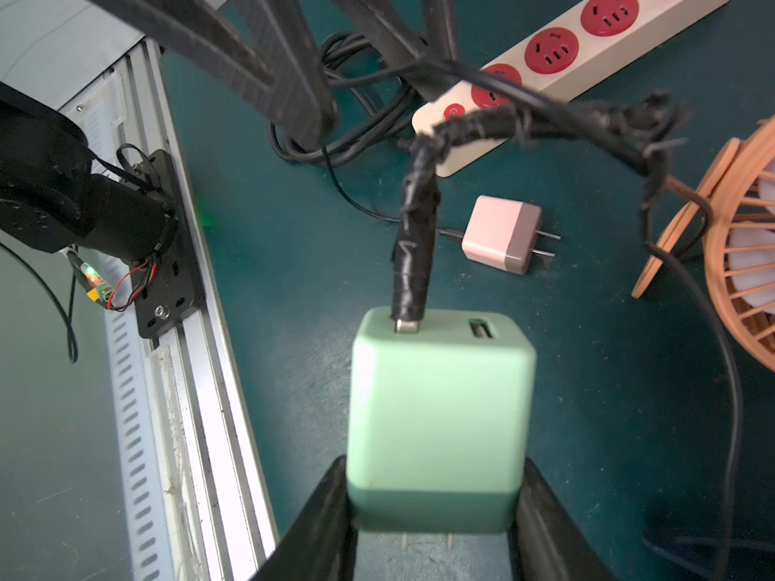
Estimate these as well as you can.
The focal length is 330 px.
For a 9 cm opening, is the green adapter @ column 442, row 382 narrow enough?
Yes.

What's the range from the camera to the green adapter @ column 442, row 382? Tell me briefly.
About 7.2 cm from the camera.

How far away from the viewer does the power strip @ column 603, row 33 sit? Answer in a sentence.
Its depth is about 23.7 cm.

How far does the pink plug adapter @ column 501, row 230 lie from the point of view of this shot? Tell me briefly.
Roughly 23.0 cm from the viewpoint.

